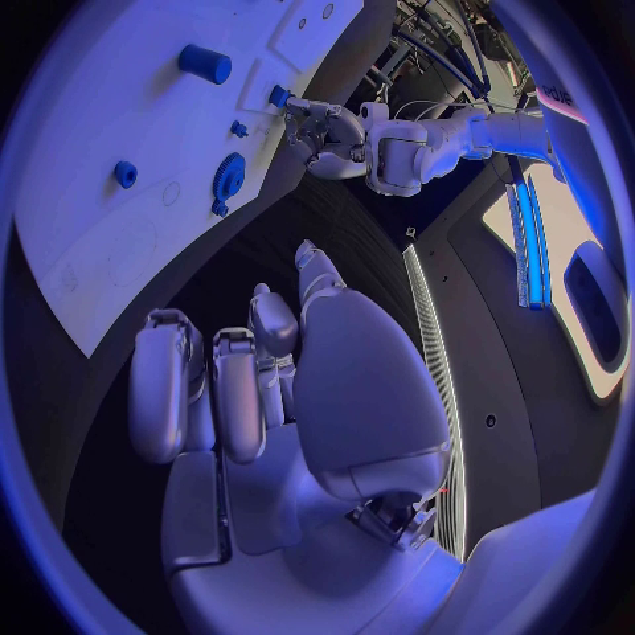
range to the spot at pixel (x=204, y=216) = 8.6 inches
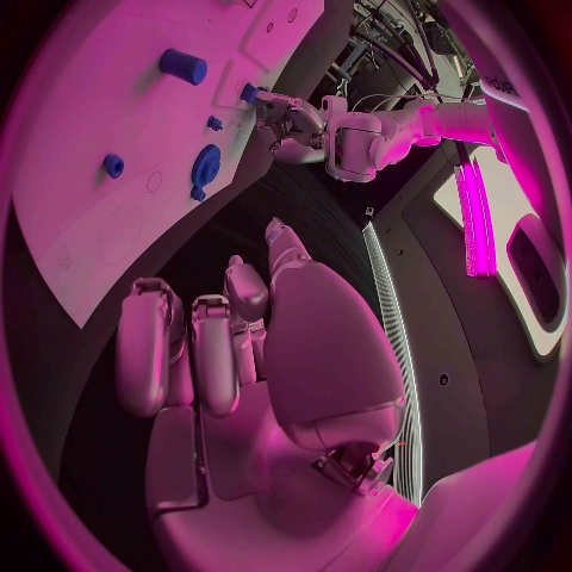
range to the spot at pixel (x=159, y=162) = 5.0 inches
